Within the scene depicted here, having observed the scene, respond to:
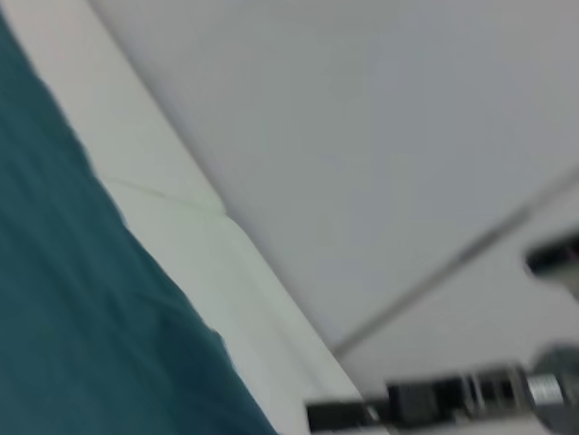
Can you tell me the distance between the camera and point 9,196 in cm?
53.2

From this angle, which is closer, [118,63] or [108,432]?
[108,432]

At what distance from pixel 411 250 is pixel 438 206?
50mm

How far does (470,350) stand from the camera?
0.858m

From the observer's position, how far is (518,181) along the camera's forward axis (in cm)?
84.9

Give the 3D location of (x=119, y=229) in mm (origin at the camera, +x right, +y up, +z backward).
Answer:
(-124, -9, -637)

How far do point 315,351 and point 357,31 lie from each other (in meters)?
0.329

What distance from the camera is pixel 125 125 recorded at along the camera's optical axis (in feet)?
2.768

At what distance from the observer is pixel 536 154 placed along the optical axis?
2.766ft

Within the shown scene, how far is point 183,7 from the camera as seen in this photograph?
1.000 meters

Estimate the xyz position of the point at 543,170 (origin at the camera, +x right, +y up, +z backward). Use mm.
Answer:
(232, 43, -841)

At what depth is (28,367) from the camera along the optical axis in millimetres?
428

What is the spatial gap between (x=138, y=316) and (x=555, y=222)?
1.436 ft

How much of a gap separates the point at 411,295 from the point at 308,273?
0.108 metres

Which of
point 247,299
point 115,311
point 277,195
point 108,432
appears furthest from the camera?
point 277,195

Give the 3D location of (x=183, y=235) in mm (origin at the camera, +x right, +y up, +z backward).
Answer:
(-93, -16, -769)

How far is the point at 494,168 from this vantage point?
2.812 feet

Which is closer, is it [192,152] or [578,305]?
[578,305]

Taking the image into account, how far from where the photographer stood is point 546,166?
33.05 inches

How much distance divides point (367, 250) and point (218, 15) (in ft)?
1.028

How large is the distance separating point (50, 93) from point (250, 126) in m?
0.294

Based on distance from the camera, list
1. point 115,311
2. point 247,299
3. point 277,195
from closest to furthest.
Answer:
point 115,311, point 247,299, point 277,195

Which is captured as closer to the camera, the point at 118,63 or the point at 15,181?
the point at 15,181
